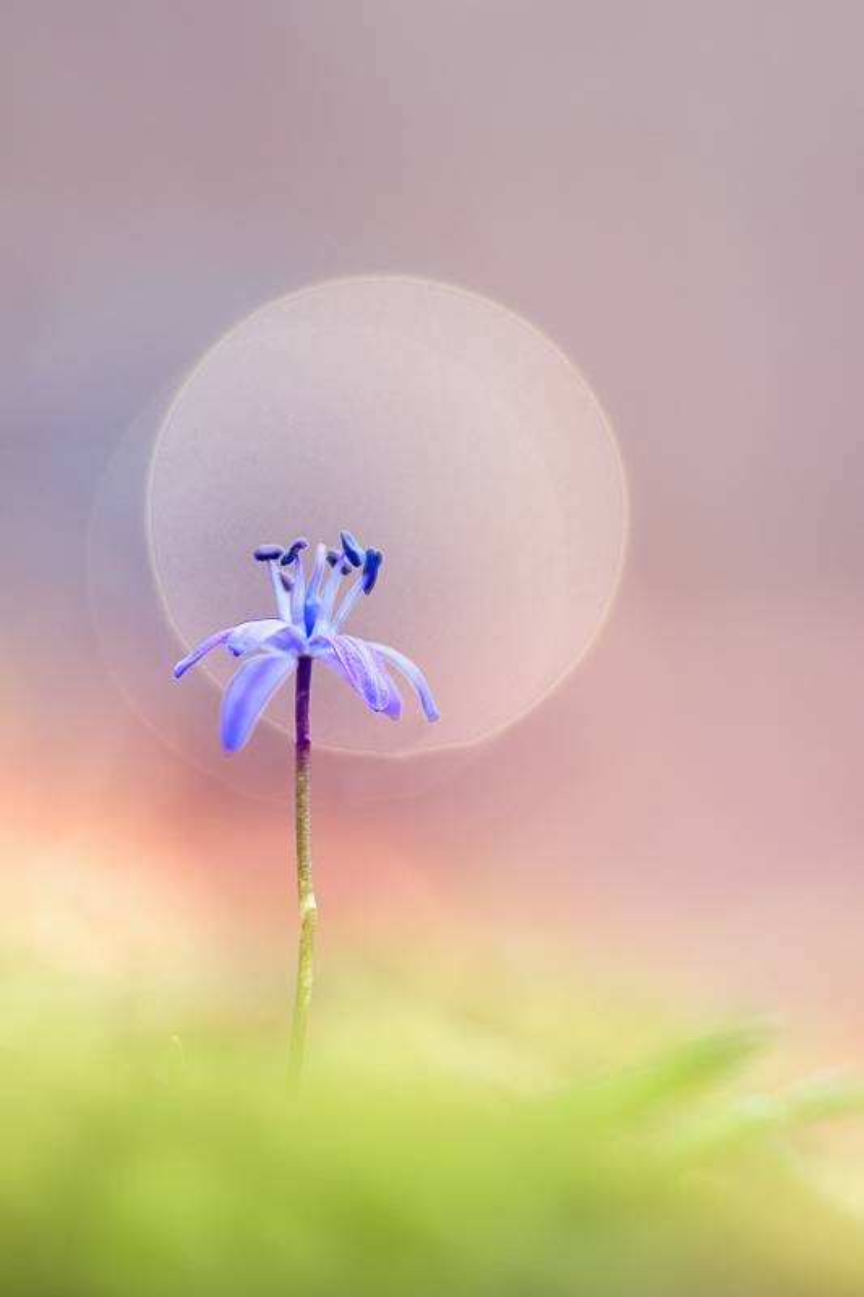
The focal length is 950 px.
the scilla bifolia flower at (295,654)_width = 19 millimetres.
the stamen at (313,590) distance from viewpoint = 84 millimetres.
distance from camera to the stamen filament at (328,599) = 84 millimetres.
